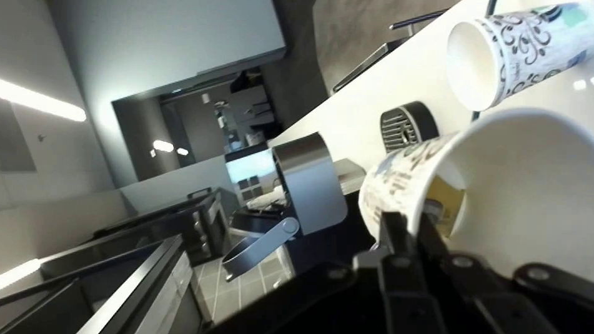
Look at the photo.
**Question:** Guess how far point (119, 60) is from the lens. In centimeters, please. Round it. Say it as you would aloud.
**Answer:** Four hundred forty-one centimetres.

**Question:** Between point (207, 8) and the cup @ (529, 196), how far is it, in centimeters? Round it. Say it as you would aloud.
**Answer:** Four hundred eighty centimetres.

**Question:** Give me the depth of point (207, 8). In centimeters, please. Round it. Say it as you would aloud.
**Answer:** Four hundred sixty-four centimetres.

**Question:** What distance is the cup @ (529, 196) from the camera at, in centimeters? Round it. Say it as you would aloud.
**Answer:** Twenty centimetres.

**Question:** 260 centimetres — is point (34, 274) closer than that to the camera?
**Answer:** Yes.

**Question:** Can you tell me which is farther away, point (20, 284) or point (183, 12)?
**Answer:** Point (183, 12).

